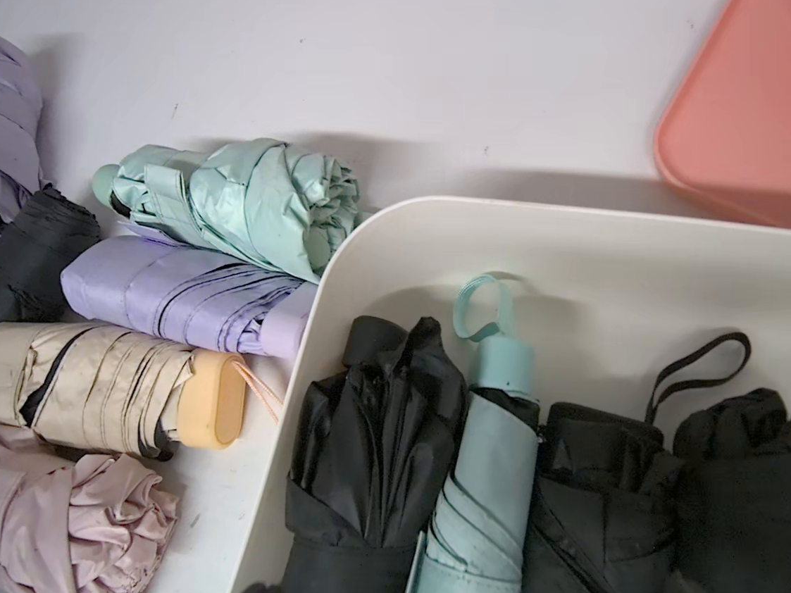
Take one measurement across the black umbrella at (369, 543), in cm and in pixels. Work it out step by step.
Actual size ≈ 5.1 cm
Edge pixels: (288, 526), (414, 553)
Size in the image = √((414 − 288)² + (553 − 526)²) = 129 px
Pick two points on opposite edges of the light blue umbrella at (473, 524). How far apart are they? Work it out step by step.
Actual size ≈ 3.6 cm
Edge pixels: (432, 517), (524, 533)
Size in the image = √((524 − 432)² + (533 − 517)²) = 93 px
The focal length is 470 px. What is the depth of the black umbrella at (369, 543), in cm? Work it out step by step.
Depth = focal length × actual size / size in the image = 470 × 5.1 / 129 = 18.6 cm
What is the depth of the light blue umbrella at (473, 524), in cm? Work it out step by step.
Depth = focal length × actual size / size in the image = 470 × 3.6 / 93 = 18.2 cm
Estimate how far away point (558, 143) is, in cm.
30.3
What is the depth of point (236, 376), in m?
0.276
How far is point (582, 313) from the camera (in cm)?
25.9
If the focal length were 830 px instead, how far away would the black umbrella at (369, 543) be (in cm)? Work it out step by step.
Depth = focal length × actual size / size in the image = 830 × 5.1 / 129 = 32.8 cm
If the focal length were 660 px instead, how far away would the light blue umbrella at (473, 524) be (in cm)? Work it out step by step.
Depth = focal length × actual size / size in the image = 660 × 3.6 / 93 = 25.5 cm
